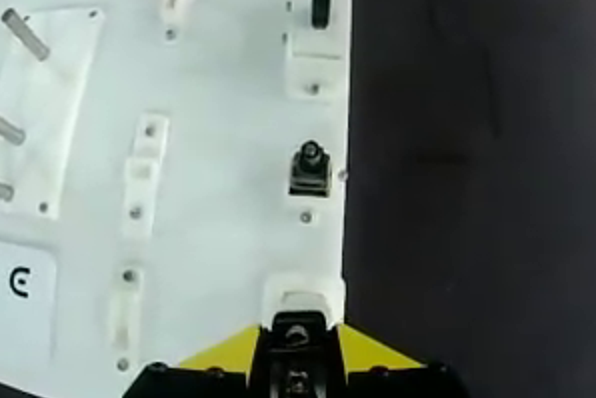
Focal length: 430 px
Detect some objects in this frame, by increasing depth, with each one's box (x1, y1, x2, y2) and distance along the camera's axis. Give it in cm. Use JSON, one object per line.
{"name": "metal peg", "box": [0, 8, 50, 62], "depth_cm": 15.4}
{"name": "black connector", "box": [288, 140, 330, 198], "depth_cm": 17.1}

